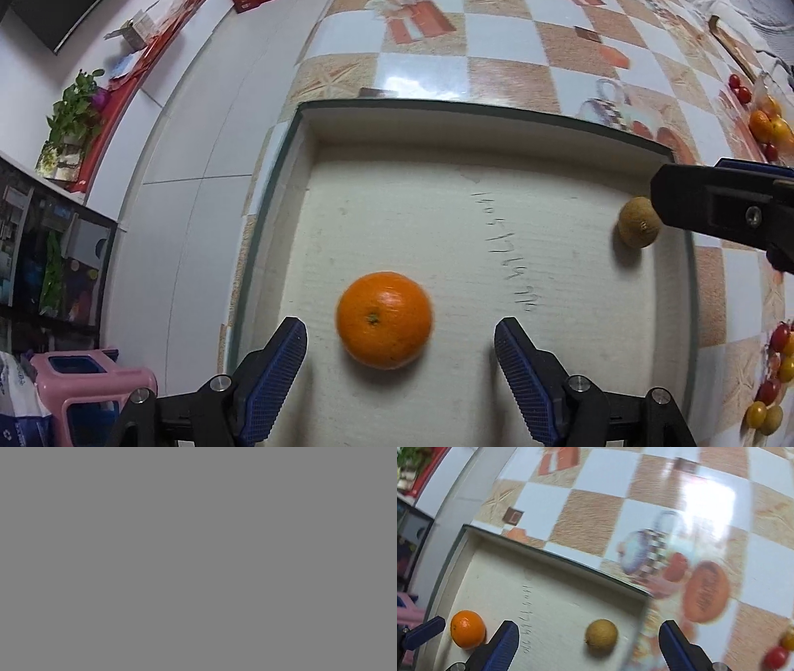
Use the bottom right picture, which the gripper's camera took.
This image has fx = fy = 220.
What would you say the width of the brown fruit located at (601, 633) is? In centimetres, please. Around 2.4 centimetres, I'd say.
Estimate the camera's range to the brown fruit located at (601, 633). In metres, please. 0.151 metres, roughly.
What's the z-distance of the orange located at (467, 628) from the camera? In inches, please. It's about 6.8 inches away.
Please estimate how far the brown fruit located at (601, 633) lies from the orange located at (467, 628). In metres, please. That's roughly 0.124 metres.
